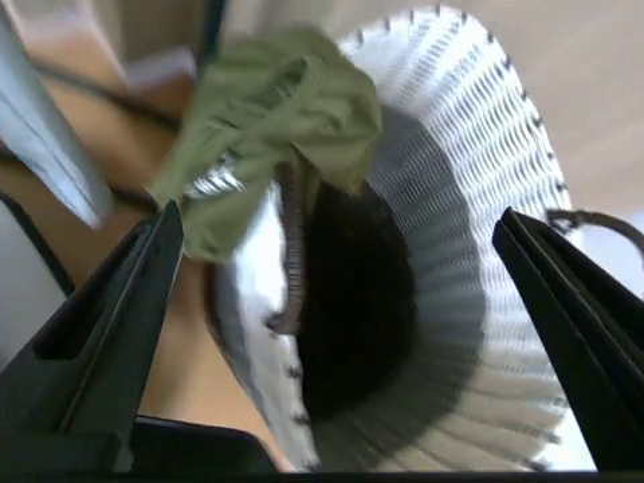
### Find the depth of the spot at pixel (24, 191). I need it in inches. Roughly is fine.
26

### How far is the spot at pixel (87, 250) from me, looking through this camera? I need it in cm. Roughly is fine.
68

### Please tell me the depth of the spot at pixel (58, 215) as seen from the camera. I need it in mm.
676

